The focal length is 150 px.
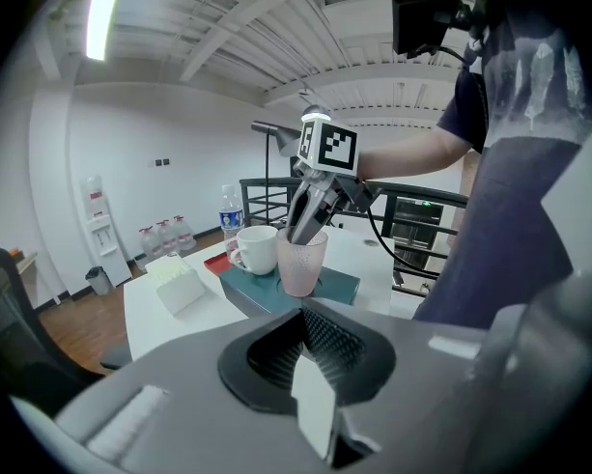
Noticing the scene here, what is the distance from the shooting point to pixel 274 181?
1.237 m

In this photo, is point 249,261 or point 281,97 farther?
point 281,97

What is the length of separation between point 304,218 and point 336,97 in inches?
155.16

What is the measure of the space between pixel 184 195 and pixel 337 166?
2581 mm

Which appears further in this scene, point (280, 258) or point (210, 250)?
point (210, 250)

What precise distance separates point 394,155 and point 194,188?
8.717ft

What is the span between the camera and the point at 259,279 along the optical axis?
268 millimetres

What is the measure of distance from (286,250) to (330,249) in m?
0.341

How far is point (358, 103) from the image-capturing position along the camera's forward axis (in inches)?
102.47

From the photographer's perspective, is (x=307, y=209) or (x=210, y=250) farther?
(x=210, y=250)

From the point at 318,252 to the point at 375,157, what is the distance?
0.563 ft

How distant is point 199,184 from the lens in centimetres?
206.9

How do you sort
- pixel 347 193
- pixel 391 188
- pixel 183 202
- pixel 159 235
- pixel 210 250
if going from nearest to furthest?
pixel 347 193, pixel 210 250, pixel 391 188, pixel 159 235, pixel 183 202

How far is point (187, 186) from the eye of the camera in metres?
1.923

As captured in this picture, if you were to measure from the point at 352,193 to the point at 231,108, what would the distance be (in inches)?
125.33

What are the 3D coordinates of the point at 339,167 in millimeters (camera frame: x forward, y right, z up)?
(169, 55, 88)

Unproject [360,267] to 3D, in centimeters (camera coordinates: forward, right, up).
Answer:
(40.7, 19.1, -9.2)

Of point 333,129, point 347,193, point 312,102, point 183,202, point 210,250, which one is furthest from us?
point 312,102

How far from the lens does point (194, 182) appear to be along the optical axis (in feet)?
6.543

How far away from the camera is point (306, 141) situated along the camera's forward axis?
0.588ft

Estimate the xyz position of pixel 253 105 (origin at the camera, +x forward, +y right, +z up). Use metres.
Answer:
(2.295, -0.881, 2.696)

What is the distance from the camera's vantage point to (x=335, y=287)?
246 mm

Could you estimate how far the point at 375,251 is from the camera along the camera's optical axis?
489 millimetres
